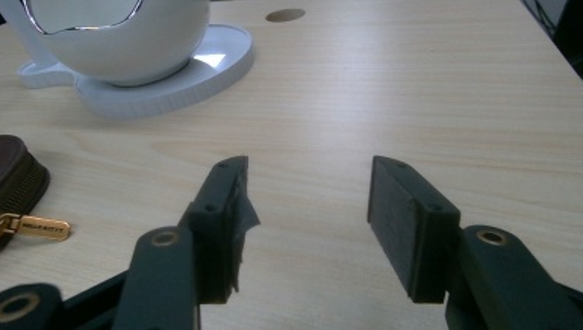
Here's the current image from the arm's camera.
Say how far the surface at (382, 143) is from the surface at (124, 268). Use inches. Number only. 5.7
Report the depth value at the surface at (382, 143). Use inches. Number only. 7.4
Order the surface at (59, 77) and the surface at (147, 67) by distance to the camera: which is closest? surface at (147, 67)
Which would the camera see as farther away: the surface at (124, 268) or the surface at (553, 47)? surface at (553, 47)
i need the depth for the surface at (527, 177)
Use inches. Number only. 6.1
Can you tell how far the surface at (556, 133) is from the camera, in inches? Number only. 6.8
